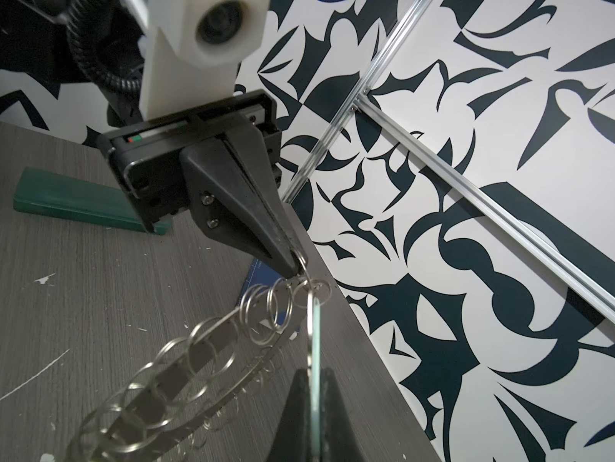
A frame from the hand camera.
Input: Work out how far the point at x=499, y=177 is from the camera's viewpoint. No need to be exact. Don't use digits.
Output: fifty-five centimetres
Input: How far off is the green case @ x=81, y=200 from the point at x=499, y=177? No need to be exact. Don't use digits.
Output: seventy-eight centimetres
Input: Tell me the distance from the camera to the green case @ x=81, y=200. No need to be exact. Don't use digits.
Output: forty-two centimetres
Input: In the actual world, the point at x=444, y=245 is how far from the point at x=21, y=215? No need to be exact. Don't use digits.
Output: seventy-seven centimetres
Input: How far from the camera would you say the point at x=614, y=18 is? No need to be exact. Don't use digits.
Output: forty-six centimetres
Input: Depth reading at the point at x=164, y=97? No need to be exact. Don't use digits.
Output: thirteen centimetres
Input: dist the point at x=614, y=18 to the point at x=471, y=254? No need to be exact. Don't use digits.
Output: forty-six centimetres
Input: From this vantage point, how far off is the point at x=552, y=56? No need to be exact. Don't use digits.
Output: fifty-one centimetres
